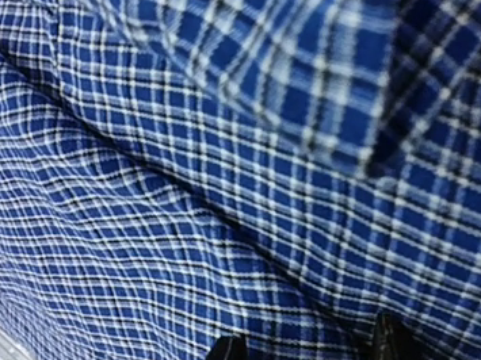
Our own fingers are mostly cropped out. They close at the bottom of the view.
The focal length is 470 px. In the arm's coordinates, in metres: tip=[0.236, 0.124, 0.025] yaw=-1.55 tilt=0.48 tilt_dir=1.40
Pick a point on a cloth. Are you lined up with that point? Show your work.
Cloth: at (274, 72)
Where the gripper would land: (297, 356)
Gap right in the image ~ 0.005 m, after correcting for the viewing angle (in raw pixels, the point is left of the landing spot)
Gap up in the image ~ 0.068 m
Image right, in the arm's axes = (cos(yaw), sin(yaw)) = (cos(-1.55), sin(-1.55)) = (0.021, -1.000)
Image up, in the arm's axes = (-sin(yaw), cos(yaw)) = (1.000, 0.021)
Move = gap right * image right + gap up * image up = 0.005 * (0.021, -1.000) + 0.068 * (1.000, 0.021) = (0.068, -0.004) m
Goal = tip + move = (0.236, 0.124) + (0.068, -0.004) = (0.304, 0.120) m
Length of the move = sqrt(0.068**2 + (-0.004)**2) = 0.068 m
Lined up (within 0.02 m)? 0.068 >= 0.02, so no
